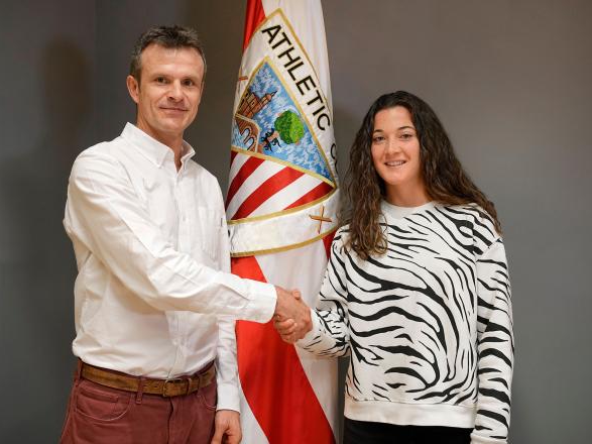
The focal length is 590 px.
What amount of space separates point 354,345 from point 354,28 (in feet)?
4.34

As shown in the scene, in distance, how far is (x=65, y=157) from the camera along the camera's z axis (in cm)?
238

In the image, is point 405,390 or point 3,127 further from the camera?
point 3,127

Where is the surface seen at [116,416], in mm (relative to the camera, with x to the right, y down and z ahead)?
(-426, 461, 1395)

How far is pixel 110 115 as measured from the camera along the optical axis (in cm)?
269

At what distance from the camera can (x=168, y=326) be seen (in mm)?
1485

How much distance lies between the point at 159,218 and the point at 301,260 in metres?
0.54

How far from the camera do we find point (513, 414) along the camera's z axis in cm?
210

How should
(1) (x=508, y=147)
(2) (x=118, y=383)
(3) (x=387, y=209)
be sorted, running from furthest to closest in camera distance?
1. (1) (x=508, y=147)
2. (3) (x=387, y=209)
3. (2) (x=118, y=383)

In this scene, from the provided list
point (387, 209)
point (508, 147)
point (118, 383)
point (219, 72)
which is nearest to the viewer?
point (118, 383)

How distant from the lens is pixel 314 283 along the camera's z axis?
1906 millimetres

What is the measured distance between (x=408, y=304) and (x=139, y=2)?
6.39 ft

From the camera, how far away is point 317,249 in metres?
1.89

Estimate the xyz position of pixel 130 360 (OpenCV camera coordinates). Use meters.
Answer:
(-0.40, 0.33, 1.42)

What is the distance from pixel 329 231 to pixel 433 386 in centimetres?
59

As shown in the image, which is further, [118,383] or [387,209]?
[387,209]

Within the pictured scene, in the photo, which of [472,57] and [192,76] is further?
[472,57]

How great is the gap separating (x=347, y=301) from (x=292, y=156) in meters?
0.49

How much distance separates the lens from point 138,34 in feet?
8.84

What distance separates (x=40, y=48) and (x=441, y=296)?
173 centimetres

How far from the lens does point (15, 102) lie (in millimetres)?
2103

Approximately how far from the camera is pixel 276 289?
1.57 meters

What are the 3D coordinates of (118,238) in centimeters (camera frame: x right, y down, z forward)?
(-41, 4, 137)
